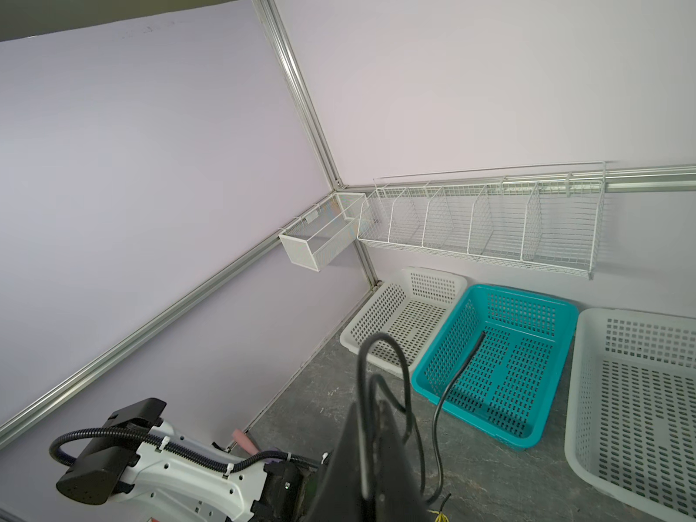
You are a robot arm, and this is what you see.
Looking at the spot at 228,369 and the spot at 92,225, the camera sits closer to the spot at 92,225.
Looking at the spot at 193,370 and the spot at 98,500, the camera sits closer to the spot at 98,500.
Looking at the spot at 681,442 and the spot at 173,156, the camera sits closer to the spot at 681,442.
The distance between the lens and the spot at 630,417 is 20.8 inches.
